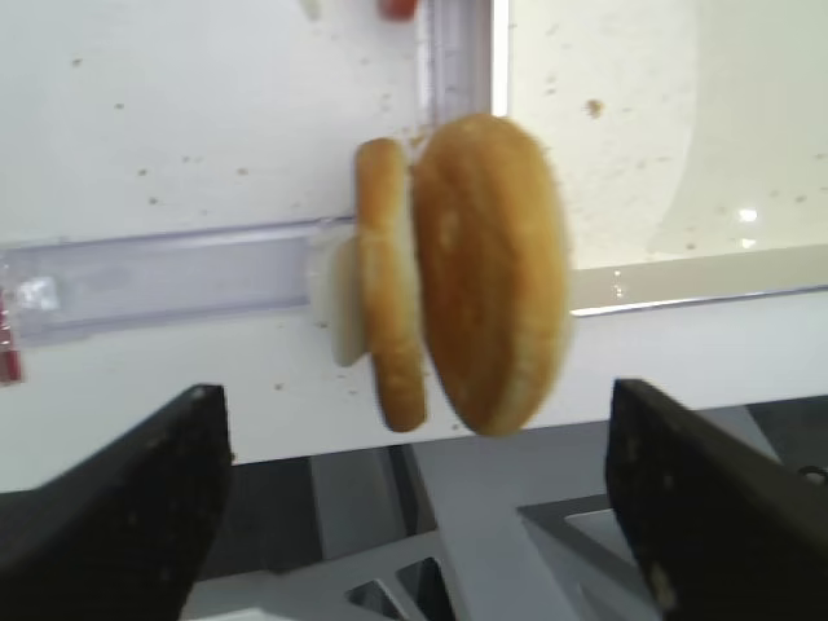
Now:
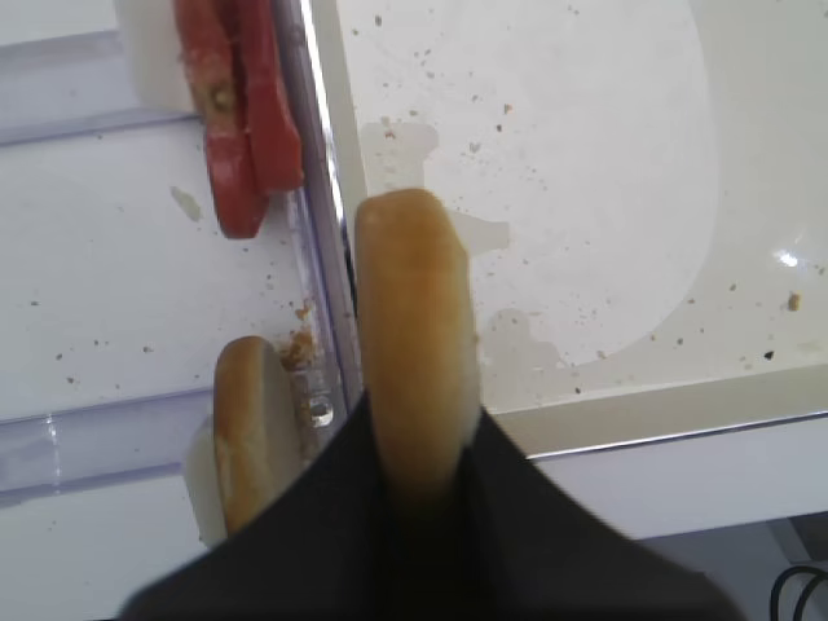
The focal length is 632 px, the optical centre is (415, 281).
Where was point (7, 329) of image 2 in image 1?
[83, 133]
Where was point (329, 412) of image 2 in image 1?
hidden
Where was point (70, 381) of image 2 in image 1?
[152, 201]
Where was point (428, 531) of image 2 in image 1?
moved
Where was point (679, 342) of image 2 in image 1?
[804, 201]
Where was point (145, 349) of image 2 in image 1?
[239, 172]
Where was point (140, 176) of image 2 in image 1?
out of view
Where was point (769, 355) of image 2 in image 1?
out of view
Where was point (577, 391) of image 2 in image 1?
[694, 248]
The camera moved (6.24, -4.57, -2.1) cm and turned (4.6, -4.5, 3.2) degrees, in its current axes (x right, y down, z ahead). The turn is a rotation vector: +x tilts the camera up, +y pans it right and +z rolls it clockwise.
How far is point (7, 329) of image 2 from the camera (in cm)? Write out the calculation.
Match in image 1: (83, 133)
Lens distortion: small
Corrected for the turn = (83, 133) rotated by (-4.6, 4.5, -3.2) degrees = (142, 206)
Disparity in x = 142 - 7 = 135 px
Pixels from centre = 142 - 415 = -273 px
Depth = (focal length · move right - pixels from centre · move ahead) / disparity = (632 · 6.24 - (-273) · (-2.1)) / 135 = (3943.68 - 573.3) / 135 = 3370.38 / 135 = 25.0 cm
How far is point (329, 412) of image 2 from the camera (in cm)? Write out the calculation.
Match in image 1: hidden, so can't triangulate
Estimated depth ≈ 26.1 cm
